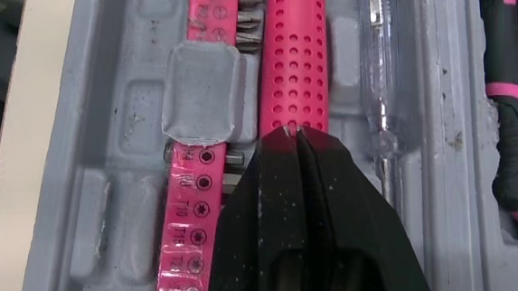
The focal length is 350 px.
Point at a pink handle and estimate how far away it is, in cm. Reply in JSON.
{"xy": [296, 82], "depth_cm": 11.0}
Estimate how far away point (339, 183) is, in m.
0.069
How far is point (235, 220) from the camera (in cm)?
6.5
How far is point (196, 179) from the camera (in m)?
0.106
